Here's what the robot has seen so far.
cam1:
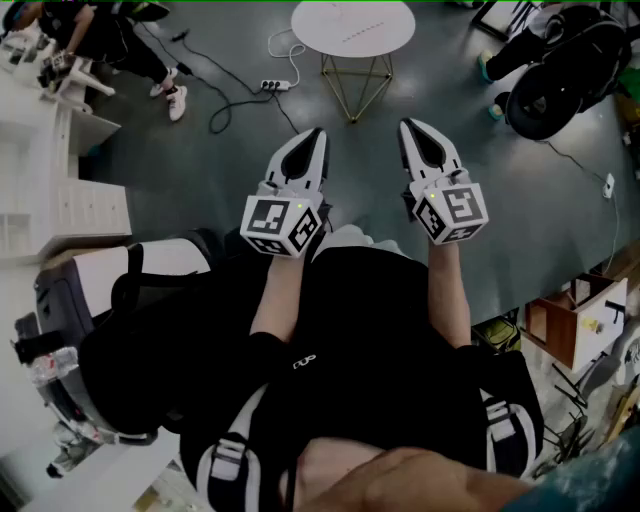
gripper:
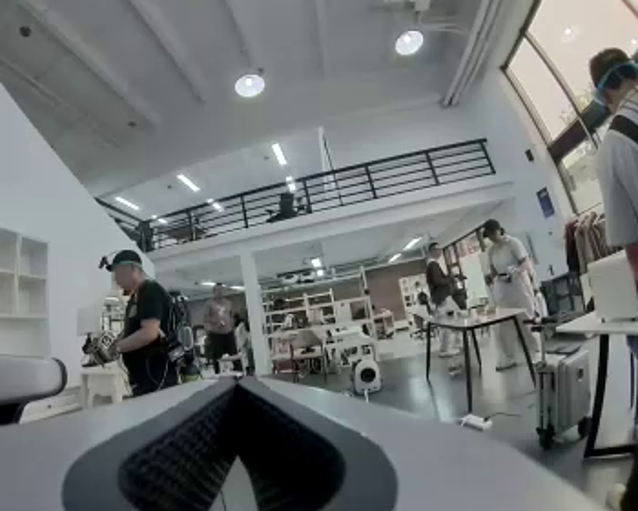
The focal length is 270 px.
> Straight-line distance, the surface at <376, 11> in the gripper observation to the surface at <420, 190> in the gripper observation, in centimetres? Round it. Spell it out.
three hundred sixty-six centimetres
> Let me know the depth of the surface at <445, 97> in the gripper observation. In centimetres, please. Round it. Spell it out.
five hundred eighty-two centimetres
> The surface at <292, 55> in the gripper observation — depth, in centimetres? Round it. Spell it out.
five hundred forty-one centimetres
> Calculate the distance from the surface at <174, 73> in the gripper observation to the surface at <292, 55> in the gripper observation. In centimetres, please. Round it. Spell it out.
two hundred eighty-one centimetres
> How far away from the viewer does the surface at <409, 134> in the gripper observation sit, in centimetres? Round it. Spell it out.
six hundred twenty-five centimetres
